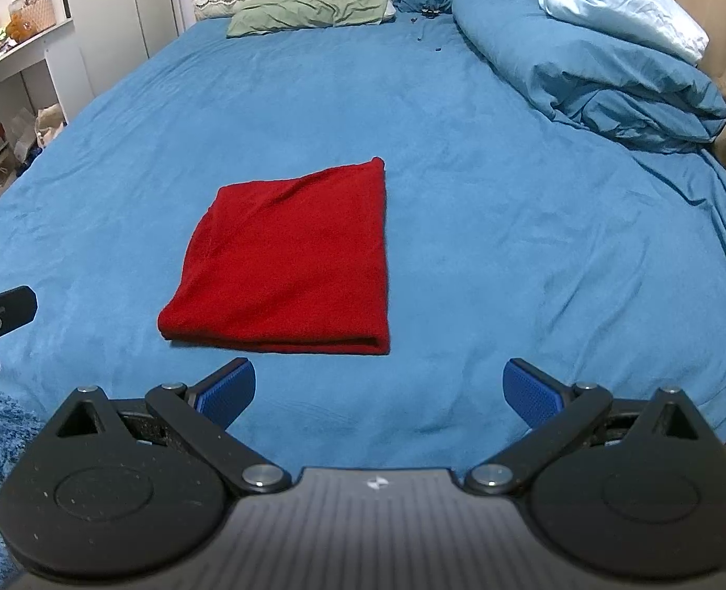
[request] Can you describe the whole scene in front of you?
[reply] I'm looking down at a bed covered with a blue sheet, with a folded red cloth lying on it. Pillows and bunched-up blue bedding are at the far side, and white furniture stands at the upper left. My two gripper fingers with blue pads are visible at the bottom.
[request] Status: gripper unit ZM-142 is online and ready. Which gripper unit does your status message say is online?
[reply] ZM-142
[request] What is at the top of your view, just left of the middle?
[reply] A green pillow
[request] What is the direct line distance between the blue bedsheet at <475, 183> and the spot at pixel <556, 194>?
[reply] 126 mm
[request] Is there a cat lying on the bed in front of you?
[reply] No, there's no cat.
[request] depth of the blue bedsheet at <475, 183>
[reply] 536 mm
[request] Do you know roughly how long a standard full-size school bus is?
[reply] A full-size school bus is roughly 11 to 14 metres long.
